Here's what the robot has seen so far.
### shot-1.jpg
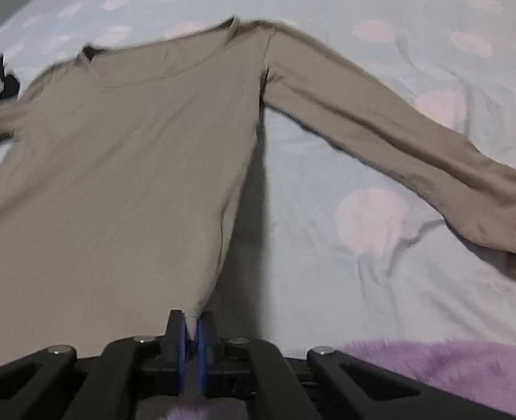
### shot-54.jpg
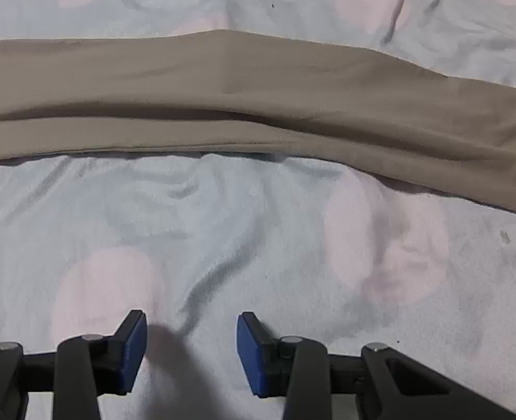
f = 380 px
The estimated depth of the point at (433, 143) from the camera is 183 mm.
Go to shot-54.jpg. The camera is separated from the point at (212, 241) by 179 mm.
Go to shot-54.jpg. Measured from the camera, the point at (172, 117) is 211 mm away.
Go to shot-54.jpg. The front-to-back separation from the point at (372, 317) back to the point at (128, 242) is 28 mm.
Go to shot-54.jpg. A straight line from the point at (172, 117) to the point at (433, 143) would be 141 mm long.
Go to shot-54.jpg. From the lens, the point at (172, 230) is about 185 mm away.
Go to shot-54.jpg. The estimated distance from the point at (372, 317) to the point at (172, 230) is 102 mm.
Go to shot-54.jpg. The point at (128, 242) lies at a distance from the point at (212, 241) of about 44 mm.
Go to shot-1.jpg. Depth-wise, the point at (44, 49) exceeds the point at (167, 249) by 341 mm.
